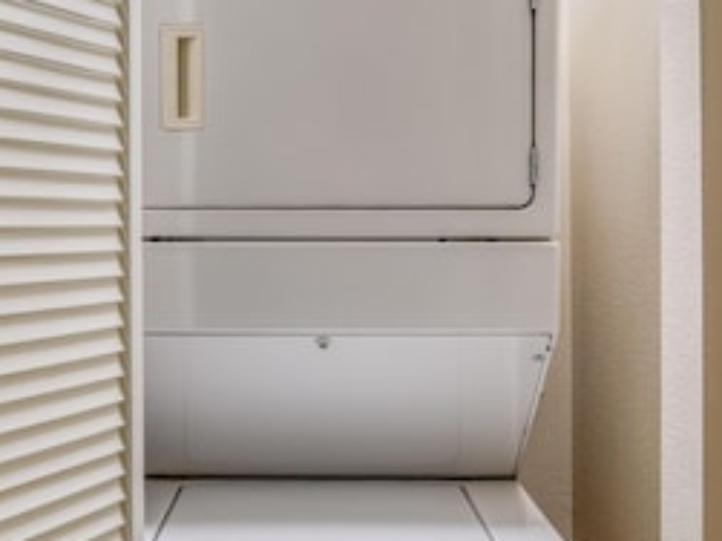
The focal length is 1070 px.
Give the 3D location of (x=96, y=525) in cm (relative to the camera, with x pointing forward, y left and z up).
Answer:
(156, 39, -38)

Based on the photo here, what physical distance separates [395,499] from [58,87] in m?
1.13

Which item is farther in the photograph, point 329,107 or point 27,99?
point 329,107

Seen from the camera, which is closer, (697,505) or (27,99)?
(27,99)

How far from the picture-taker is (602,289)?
7.78 feet

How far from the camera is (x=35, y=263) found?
1.43 metres

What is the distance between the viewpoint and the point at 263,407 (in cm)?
218

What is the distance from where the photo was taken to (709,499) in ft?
5.50

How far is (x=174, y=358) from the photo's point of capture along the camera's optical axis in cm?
210

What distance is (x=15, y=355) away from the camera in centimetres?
138

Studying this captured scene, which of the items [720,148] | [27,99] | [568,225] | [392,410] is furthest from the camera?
[568,225]

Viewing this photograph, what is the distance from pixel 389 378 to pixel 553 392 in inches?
28.2

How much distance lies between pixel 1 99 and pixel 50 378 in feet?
1.27

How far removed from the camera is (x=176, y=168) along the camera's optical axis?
77.4 inches

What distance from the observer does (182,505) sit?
2.11 m

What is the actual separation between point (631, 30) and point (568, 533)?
1297 millimetres

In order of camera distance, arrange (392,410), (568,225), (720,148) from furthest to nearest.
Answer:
(568,225)
(392,410)
(720,148)

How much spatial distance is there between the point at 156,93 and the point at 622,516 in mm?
1276

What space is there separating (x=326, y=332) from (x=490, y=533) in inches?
18.7

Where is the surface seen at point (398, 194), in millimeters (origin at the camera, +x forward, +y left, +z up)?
(1969, -66, 140)

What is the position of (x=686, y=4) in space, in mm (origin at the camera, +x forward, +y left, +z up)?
(1790, -530, 436)

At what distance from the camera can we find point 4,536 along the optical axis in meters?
1.35

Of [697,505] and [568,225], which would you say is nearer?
[697,505]
